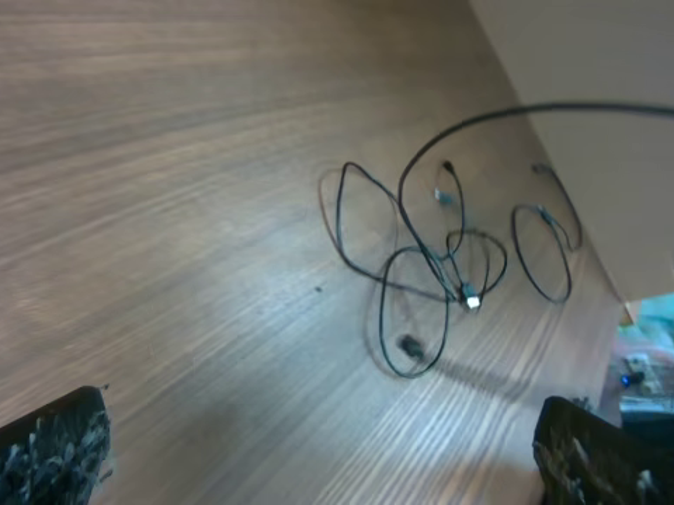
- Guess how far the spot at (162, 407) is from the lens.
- 26.8 cm.
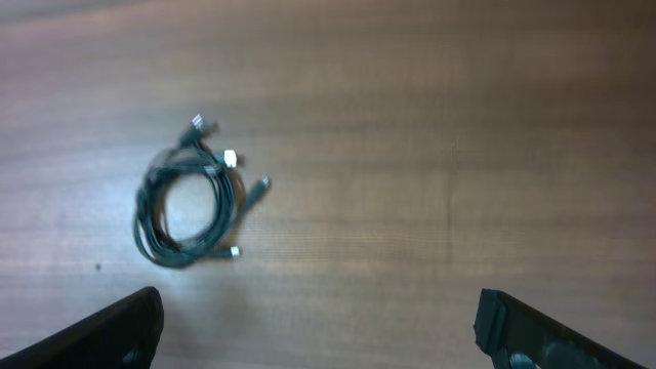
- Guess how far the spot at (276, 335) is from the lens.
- 31.5 cm.
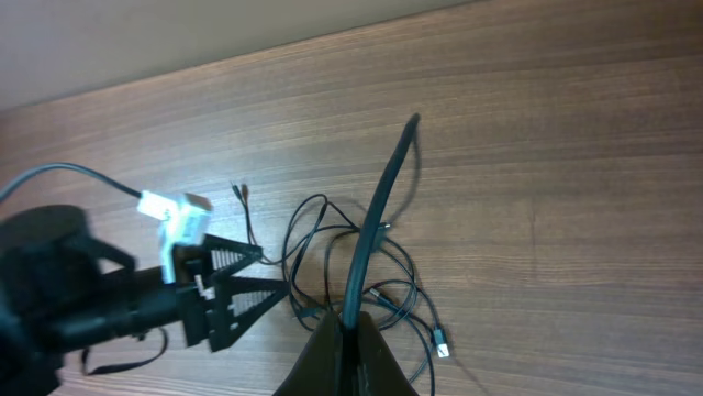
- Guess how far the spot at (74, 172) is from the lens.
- 65.1 cm.
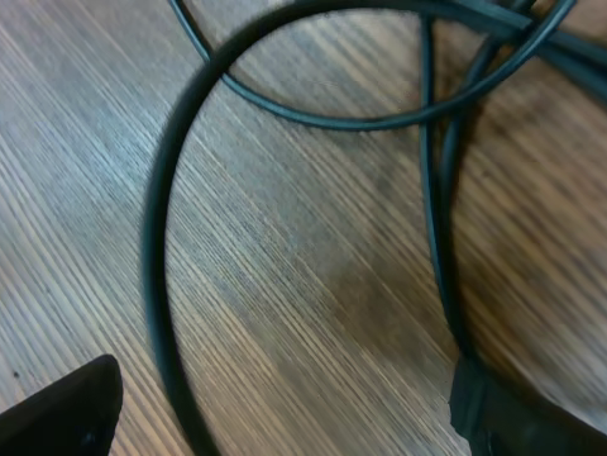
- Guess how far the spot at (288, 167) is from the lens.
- 12.2 cm.
